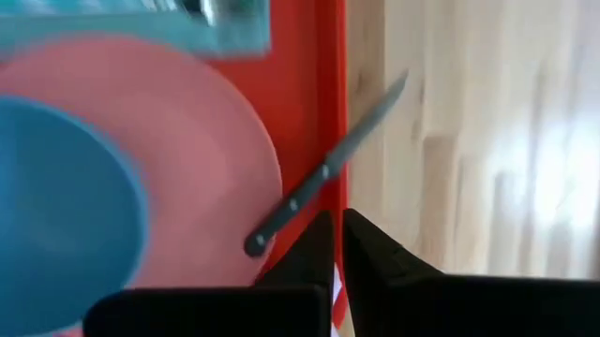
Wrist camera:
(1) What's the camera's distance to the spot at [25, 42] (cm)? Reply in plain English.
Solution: It's 21 cm away.
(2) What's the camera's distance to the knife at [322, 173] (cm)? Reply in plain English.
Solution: It's 27 cm away.
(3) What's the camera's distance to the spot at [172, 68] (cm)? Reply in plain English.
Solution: It's 23 cm away.
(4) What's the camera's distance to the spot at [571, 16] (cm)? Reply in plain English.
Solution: It's 32 cm away.
